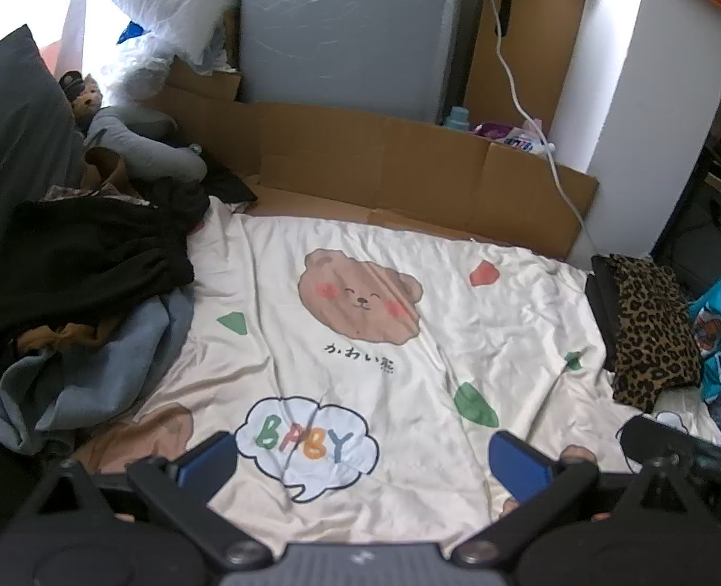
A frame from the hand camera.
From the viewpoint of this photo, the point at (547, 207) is 0.723 m away.
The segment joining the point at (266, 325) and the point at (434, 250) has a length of 0.358 m.
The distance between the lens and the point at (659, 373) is 0.497 m.
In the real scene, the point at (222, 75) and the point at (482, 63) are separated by 0.624 m, point to point.
